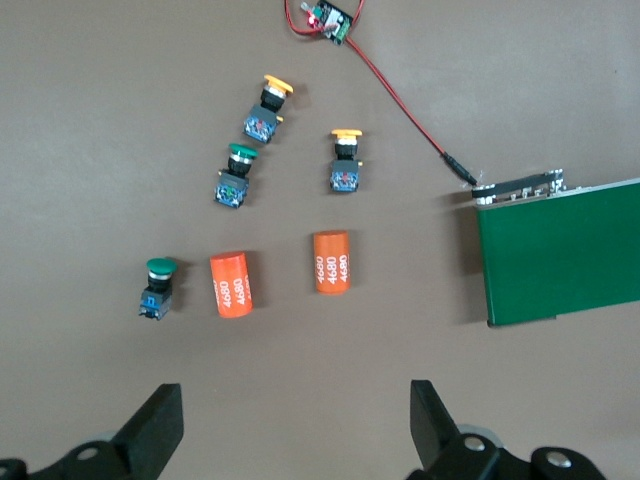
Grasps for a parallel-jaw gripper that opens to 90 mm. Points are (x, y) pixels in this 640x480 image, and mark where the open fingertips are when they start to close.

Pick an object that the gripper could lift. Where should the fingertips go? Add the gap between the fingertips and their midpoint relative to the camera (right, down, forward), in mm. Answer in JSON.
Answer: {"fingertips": [[211, 284], [257, 278]], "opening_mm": 64, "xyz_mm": [-122, 51, 532]}

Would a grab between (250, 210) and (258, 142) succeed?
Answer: No

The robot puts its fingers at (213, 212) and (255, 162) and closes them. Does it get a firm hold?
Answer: No

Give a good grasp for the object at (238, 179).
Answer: [[216, 169], [258, 182]]

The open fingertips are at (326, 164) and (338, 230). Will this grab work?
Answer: No

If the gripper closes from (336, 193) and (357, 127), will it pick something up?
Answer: Yes

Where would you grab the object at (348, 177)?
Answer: [[324, 160], [368, 162]]

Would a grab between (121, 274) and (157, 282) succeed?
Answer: No

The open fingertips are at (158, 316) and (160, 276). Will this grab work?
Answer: No

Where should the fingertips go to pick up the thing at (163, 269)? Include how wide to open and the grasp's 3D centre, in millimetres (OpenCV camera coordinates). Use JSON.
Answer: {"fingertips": [[143, 281], [180, 290]], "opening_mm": 52, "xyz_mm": [-226, 58, 541]}

